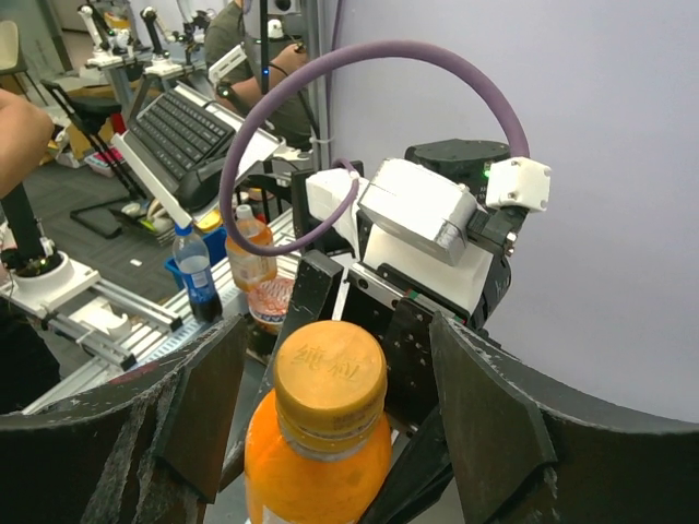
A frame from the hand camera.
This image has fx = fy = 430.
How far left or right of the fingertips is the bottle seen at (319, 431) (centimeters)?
left 0.6
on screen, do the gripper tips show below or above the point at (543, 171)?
Below
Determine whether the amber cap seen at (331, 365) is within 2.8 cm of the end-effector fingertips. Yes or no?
Yes
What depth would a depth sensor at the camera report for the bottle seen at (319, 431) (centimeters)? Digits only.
14.1
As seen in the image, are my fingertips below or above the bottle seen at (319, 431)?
Above
